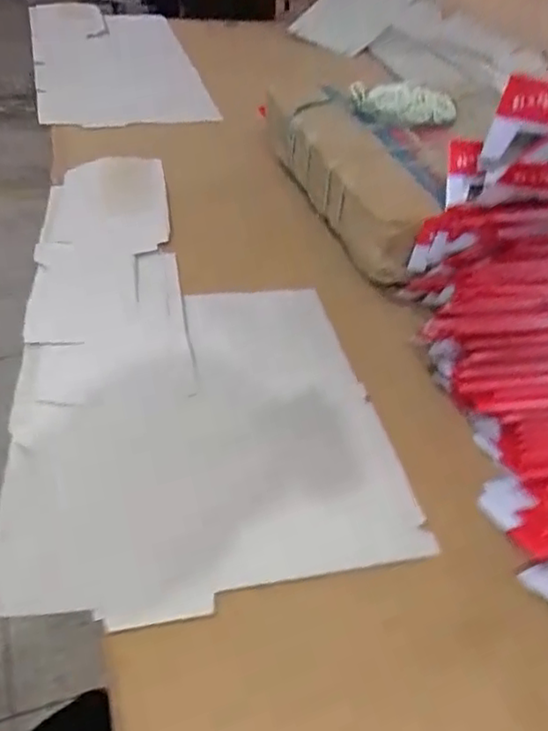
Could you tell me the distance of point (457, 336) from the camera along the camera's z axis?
63.3 cm

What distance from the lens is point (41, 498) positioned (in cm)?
66.5

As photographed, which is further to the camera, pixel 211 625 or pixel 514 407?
pixel 514 407

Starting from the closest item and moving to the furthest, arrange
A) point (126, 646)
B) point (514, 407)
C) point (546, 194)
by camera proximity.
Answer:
point (126, 646) < point (514, 407) < point (546, 194)

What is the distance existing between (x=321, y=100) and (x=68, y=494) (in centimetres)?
76.2

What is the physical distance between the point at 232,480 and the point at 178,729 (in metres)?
0.248

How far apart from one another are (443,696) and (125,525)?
0.343 m

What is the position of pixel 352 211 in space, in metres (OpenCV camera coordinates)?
(0.107, -0.208, 0.895)

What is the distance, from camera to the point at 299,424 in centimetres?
73.0

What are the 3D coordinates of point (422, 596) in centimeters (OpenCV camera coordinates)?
(12.8, 19.9, 56.5)

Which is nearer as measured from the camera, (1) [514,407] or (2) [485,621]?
(2) [485,621]

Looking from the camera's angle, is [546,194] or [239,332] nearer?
[546,194]

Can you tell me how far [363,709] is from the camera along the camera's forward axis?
0.557 metres

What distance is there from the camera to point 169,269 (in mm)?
935

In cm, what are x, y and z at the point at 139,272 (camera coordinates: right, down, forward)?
(-18.8, -13.0, 93.3)

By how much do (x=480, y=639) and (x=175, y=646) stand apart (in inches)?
10.08

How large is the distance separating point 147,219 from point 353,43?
1.183 metres

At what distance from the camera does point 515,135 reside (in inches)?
27.50

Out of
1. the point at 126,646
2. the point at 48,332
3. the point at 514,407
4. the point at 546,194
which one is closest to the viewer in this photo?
the point at 126,646

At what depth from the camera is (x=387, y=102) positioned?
1083 mm

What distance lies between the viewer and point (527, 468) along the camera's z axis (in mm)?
621

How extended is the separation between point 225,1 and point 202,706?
2293mm

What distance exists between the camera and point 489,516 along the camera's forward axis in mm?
615
